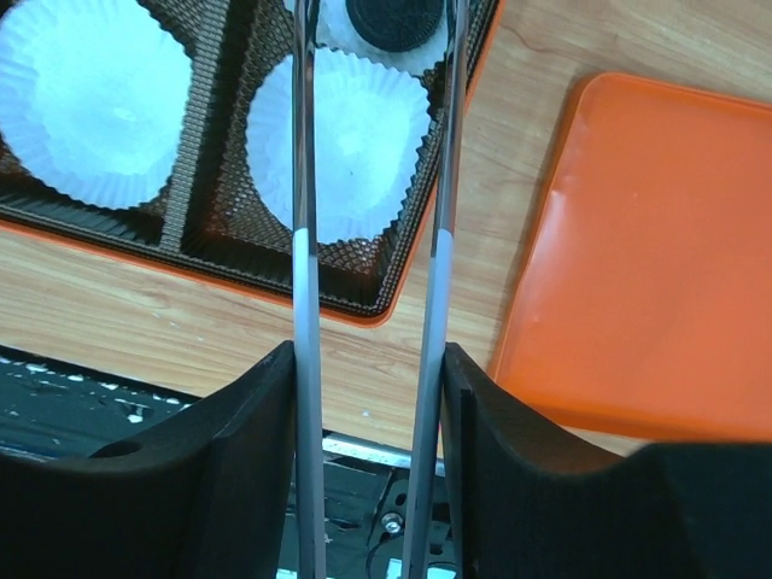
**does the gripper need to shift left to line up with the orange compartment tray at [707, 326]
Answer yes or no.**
no

